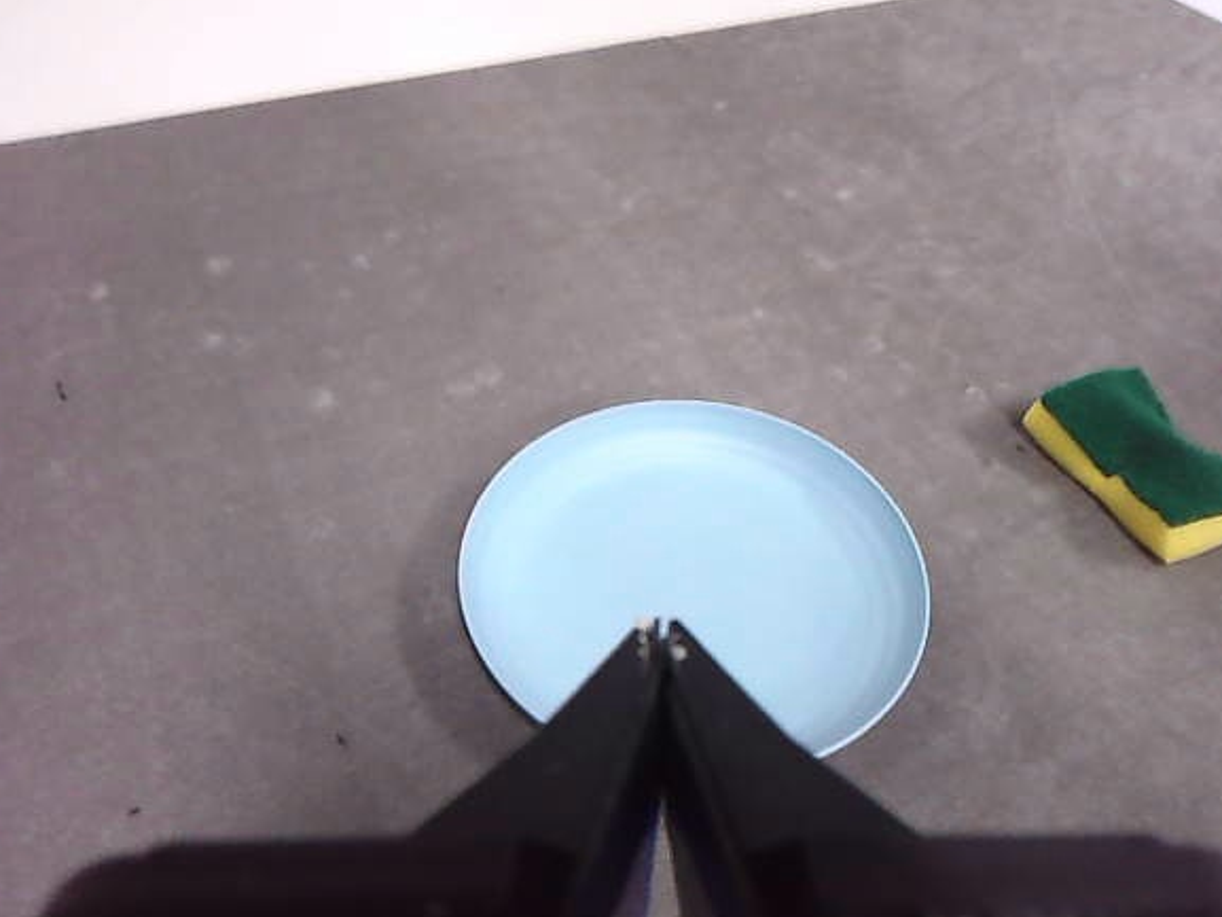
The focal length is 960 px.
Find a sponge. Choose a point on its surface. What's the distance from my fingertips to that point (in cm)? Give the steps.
Where the fingertips would meet: at (659, 652), depth ≈ 13.3 cm
Sponge: at (1148, 462), depth ≈ 47.5 cm
Forward = object depth − fingertip depth = 47.5 − 13.3 = 34.2 cm
Right of the fingertips ≈ 24.0 cm
Down from the fingertips ≈ -2.5 cm
Straight-line distance = √(forward² + right² + down²) = √(34.2² + 24.0² + (-2.5)²) = 41.9 cm
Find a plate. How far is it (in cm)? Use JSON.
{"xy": [697, 560], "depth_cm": 44.3}
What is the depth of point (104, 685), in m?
0.385
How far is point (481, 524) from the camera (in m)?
0.426
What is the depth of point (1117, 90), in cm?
84.2
